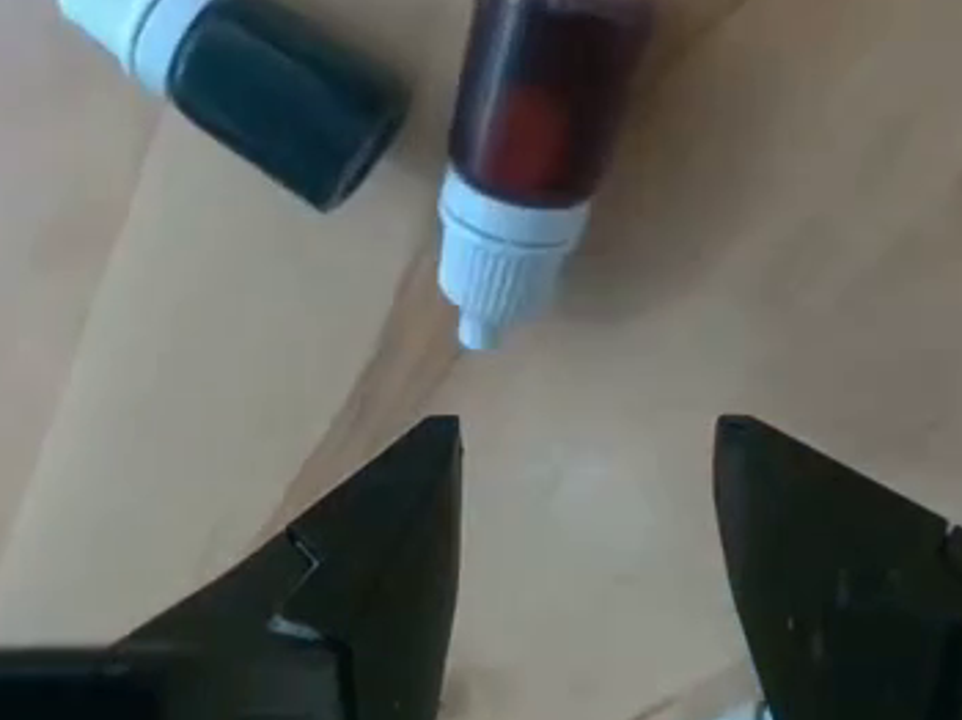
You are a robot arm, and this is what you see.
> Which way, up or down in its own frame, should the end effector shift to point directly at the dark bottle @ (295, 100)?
up
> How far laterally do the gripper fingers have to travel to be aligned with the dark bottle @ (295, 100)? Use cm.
3.7 centimetres to the left
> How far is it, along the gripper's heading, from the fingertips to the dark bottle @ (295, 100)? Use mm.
11 millimetres
